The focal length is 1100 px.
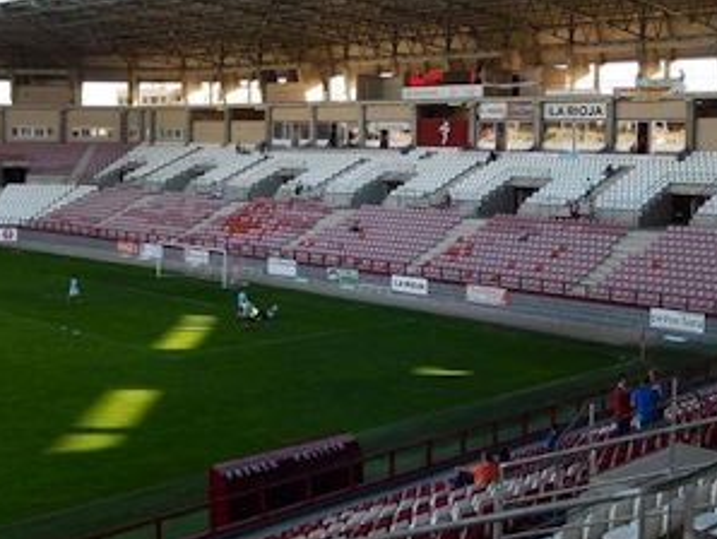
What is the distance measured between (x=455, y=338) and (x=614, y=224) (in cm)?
1275

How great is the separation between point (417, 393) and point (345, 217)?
24.7 metres

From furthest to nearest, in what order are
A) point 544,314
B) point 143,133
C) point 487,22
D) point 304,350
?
point 143,133, point 487,22, point 544,314, point 304,350

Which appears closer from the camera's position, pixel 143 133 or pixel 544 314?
pixel 544 314

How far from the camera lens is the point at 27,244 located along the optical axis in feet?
185

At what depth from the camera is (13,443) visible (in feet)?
65.8

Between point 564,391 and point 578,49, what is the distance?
34.2 metres

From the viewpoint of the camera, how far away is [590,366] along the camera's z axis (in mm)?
28229

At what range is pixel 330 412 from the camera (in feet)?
75.1

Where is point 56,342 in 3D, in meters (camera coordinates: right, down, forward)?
(-8.19, 1.98, 29.83)

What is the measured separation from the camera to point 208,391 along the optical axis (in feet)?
80.3

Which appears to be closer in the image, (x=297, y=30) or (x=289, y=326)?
(x=289, y=326)

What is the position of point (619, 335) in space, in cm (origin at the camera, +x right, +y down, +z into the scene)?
(763, 192, 3232)

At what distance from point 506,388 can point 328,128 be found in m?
37.8

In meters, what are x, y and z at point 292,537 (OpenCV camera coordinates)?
(-0.85, 3.42, 14.22)

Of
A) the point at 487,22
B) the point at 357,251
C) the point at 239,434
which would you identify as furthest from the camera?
the point at 487,22

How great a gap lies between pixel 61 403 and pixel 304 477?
887 cm

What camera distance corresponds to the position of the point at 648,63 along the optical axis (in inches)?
2092

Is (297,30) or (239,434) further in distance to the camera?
(297,30)

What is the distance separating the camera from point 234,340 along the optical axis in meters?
30.6

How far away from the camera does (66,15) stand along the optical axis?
58.1 m

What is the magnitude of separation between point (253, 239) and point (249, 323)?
1574cm

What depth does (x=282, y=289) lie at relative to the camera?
4077cm
